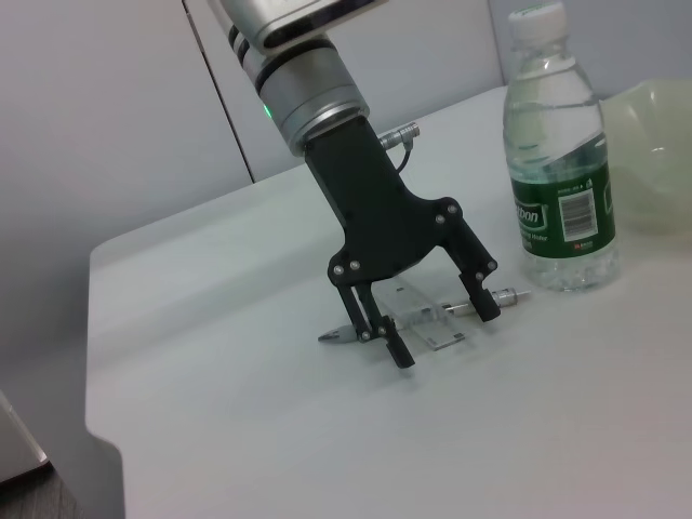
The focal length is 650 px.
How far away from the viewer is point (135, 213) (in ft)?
2.702

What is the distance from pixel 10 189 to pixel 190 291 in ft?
1.031

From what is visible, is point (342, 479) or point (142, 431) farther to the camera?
point (142, 431)

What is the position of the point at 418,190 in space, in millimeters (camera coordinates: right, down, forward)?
(67, -72, 669)

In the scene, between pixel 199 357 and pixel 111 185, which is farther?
pixel 111 185

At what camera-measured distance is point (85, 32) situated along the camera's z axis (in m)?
0.734

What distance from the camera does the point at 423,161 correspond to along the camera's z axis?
29.18 inches

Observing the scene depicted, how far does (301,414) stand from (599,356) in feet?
0.584

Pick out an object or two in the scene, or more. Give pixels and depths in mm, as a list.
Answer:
- ruler [431,321]: 443 mm
- bottle [557,205]: 405 mm
- fruit plate [659,151]: 571 mm

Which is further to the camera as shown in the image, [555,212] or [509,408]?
[555,212]

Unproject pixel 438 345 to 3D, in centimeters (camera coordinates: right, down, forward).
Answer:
(5.5, 5.4, 42.2)

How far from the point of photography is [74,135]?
768 mm

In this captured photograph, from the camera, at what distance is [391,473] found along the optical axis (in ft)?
1.109

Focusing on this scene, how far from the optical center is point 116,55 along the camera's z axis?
753 millimetres

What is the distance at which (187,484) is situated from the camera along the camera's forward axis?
37.4 centimetres

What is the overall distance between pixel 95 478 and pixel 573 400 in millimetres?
799

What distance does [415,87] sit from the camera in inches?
35.15

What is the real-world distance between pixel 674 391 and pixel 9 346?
2.550ft
